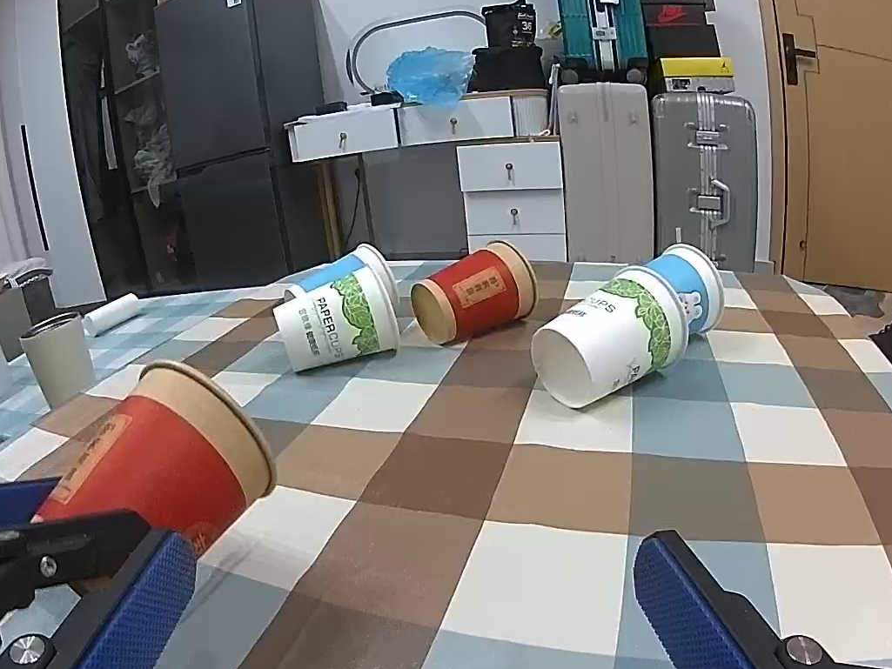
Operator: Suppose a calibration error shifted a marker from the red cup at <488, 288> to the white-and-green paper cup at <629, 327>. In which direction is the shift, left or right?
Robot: Right.
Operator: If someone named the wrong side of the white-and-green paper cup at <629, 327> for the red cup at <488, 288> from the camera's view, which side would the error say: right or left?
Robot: Right.
